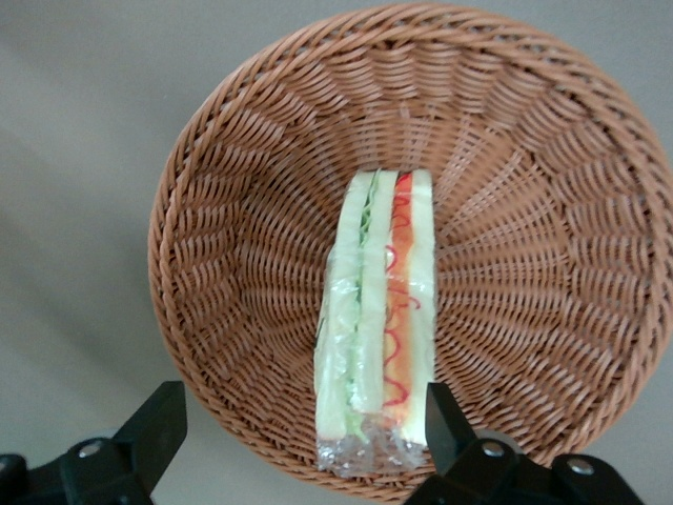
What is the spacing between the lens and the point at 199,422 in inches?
13.67

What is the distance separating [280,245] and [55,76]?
0.631ft

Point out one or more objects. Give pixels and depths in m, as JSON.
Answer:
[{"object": "sandwich", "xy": [378, 325], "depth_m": 0.183}, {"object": "reddish-brown basket", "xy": [527, 159], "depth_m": 0.239}]

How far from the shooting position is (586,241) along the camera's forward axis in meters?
0.240

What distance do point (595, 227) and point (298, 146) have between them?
0.182 m

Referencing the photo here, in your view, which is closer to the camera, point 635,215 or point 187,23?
point 635,215

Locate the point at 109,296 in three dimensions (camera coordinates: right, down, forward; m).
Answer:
(-0.183, 0.030, 0.323)

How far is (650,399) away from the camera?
0.925 feet

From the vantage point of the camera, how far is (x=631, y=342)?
222 mm

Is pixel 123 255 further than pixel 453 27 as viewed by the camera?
Yes

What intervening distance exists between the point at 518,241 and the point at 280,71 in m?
0.170

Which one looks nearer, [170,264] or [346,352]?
[346,352]

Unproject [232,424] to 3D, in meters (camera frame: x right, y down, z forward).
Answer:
(-0.070, 0.109, 0.267)

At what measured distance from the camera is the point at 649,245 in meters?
0.207

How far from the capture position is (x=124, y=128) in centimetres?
28.0

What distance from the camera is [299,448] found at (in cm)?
27.9

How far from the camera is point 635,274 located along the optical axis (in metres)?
0.217

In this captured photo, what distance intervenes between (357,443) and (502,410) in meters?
0.157
